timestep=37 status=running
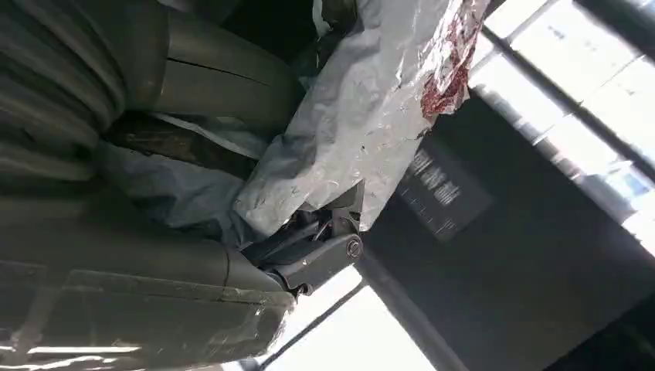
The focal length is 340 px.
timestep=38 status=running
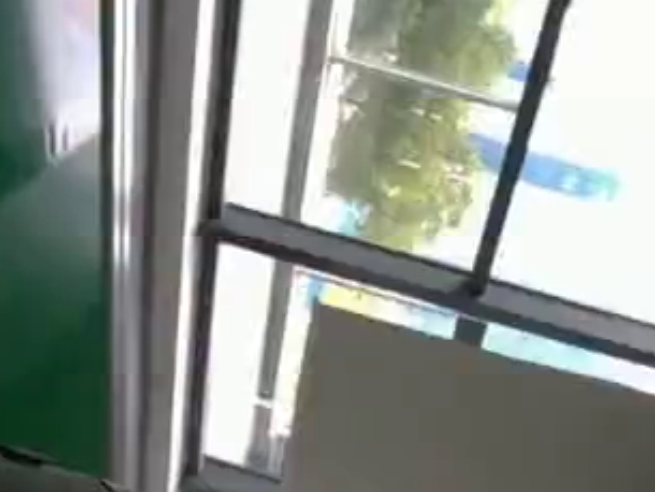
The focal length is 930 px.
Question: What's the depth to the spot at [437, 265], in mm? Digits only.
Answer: 3220

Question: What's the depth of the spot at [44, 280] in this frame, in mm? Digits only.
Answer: 978

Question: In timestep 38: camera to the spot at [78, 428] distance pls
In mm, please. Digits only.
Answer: 1128

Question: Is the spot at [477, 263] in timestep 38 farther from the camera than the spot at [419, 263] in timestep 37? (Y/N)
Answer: Y

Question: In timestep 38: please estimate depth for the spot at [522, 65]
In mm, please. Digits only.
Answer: 2841

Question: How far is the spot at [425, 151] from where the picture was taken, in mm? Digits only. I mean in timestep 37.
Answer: 263

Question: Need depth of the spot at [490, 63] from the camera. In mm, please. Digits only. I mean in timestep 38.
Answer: 2874

